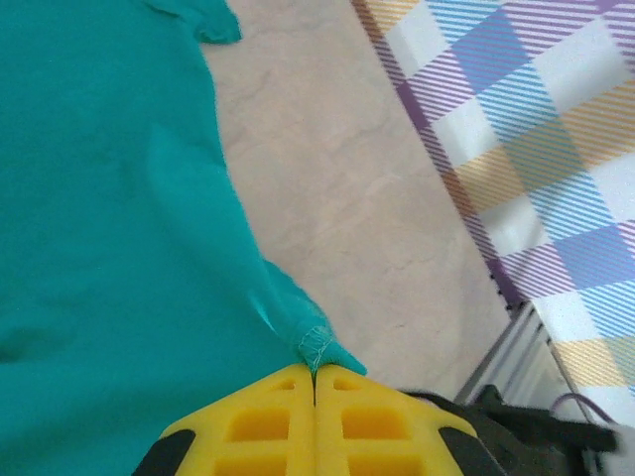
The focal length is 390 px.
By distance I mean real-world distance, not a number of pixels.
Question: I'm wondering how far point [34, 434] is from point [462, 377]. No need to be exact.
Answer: 458mm

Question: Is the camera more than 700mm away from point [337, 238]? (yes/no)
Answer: no

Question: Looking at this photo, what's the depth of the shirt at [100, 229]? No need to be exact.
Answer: 292mm

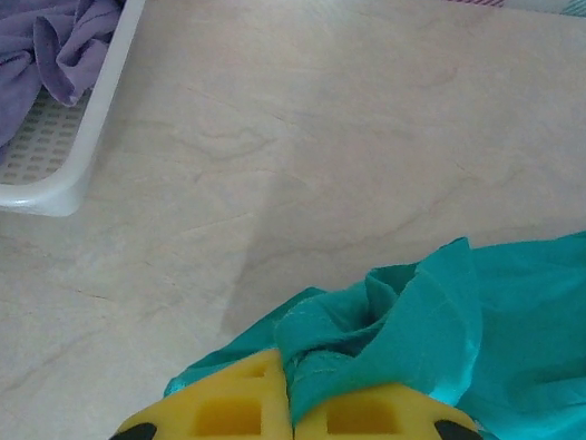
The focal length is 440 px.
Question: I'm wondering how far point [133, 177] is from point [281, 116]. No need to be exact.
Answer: 154mm

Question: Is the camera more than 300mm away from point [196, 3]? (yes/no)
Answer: yes

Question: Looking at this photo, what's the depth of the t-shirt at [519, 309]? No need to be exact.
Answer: 344mm

